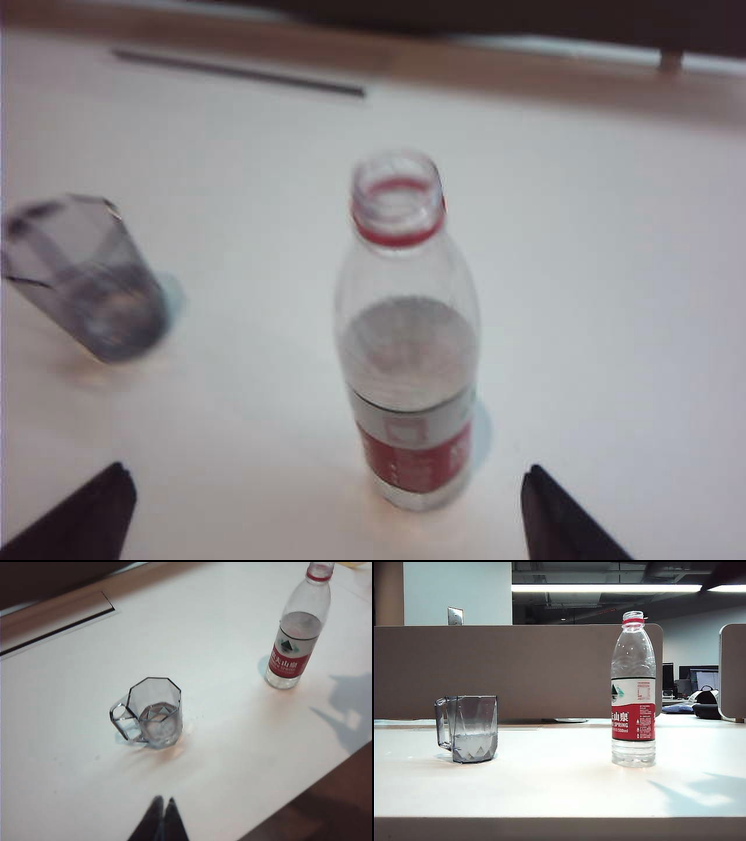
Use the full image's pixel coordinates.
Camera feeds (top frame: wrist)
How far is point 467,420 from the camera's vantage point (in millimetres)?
264

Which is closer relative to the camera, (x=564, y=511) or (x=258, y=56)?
(x=564, y=511)

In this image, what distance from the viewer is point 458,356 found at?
0.714 feet

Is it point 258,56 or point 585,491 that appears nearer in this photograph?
point 585,491

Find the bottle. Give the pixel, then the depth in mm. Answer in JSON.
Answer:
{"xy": [406, 350], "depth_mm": 204}

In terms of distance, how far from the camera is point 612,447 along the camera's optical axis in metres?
0.340

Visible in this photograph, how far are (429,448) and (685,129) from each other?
1.529ft

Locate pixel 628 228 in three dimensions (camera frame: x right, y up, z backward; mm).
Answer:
(215, 42, -459)

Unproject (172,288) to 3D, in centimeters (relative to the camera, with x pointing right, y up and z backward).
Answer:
(-17.7, -0.9, -45.6)

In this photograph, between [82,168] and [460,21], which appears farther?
[460,21]

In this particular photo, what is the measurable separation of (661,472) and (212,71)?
2.135 ft

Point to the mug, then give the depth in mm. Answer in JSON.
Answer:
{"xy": [87, 281], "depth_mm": 346}

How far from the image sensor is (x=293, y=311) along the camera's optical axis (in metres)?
0.430

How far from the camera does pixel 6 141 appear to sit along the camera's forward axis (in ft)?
2.034

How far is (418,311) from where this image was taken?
0.196 metres

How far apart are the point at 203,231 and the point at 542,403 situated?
333mm

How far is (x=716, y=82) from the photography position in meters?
0.586

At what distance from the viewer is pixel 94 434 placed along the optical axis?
0.375 meters

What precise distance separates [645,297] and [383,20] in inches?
18.98
